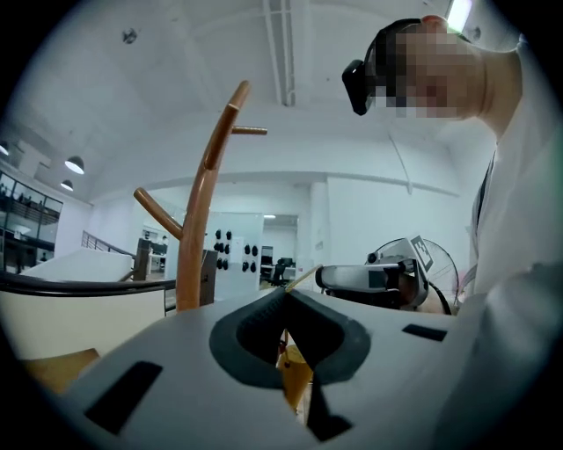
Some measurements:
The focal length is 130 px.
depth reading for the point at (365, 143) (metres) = 1.4
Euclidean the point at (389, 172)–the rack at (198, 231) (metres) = 1.8
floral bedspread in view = No.
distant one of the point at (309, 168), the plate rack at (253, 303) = Not in view.
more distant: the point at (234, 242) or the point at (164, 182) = point at (234, 242)
